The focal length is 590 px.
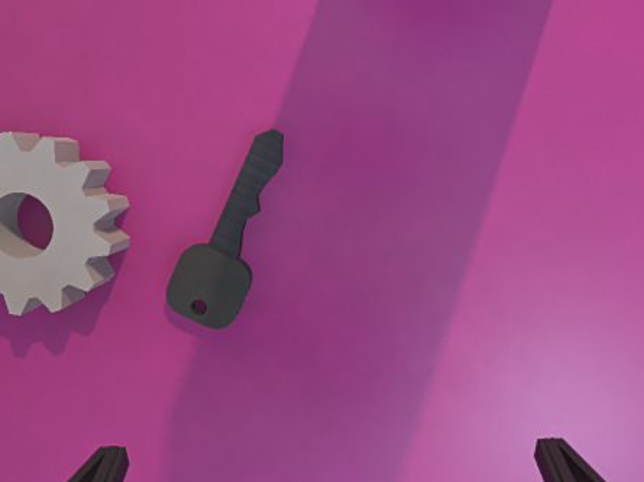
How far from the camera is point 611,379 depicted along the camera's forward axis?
14.4 centimetres

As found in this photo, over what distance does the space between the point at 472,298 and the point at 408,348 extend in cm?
2.0

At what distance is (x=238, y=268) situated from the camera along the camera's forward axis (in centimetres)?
14.2

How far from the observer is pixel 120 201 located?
141mm

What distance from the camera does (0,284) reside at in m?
0.139

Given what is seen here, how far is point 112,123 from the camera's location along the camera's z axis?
143 mm

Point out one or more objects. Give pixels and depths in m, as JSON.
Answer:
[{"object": "key", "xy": [220, 256], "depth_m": 0.142}, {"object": "gear", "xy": [68, 206], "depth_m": 0.135}]

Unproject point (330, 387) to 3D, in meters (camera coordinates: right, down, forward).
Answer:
(0.002, 0.037, 0.149)

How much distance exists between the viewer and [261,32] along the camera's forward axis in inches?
5.41

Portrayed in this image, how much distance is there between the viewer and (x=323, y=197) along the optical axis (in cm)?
14.2

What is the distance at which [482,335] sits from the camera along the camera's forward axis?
14.5 cm

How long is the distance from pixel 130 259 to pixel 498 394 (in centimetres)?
9.7

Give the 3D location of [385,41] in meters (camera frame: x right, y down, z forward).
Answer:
(0.015, -0.046, 0.136)

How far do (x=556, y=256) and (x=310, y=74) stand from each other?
0.073m

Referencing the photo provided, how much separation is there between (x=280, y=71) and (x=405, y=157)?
36mm
